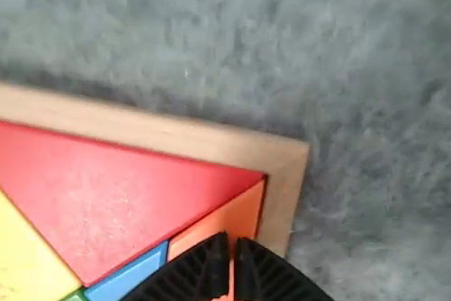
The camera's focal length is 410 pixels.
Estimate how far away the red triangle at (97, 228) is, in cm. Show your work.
Real size: about 4.8 cm
Endpoints: (86, 285), (114, 145)
Size in pixels = sqrt((114 - 86)^2 + (285 - 145)^2) = 143 px
Depth = focal length * real size / size in pixels = 410 * 4.8 / 143 = 13.8 cm
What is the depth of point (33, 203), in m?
0.130
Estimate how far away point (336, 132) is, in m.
0.126
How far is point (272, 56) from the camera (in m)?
0.122
